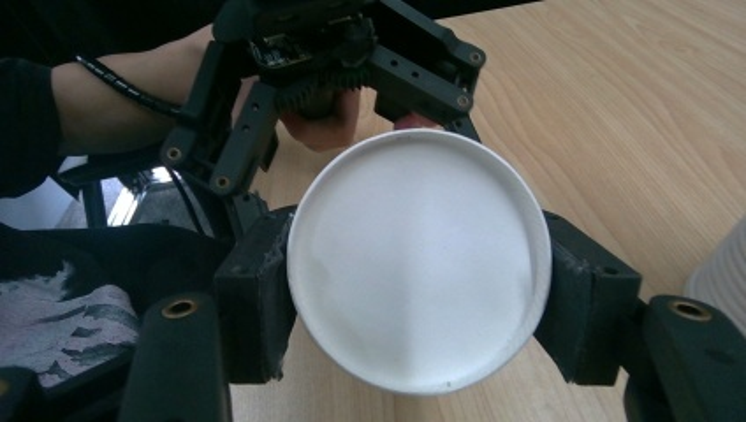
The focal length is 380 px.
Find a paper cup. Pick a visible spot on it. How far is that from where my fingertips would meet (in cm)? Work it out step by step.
Where the fingertips would meet: pixel (402, 233), depth ≈ 11.2 cm
Paper cup: pixel (421, 252), depth ≈ 8.3 cm
Forward = object depth − fingertip depth = 8.3 − 11.2 = -2.9 cm
Right of the fingertips ≈ 0.2 cm
Down from the fingertips ≈ 0.2 cm
Straight-line distance = √(forward² + right² + down²) = √((-2.9)² + 0.2² + 0.2²) = 2.9 cm
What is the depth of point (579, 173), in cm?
26.0
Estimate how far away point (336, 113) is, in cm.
20.2
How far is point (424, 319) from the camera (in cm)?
8.1
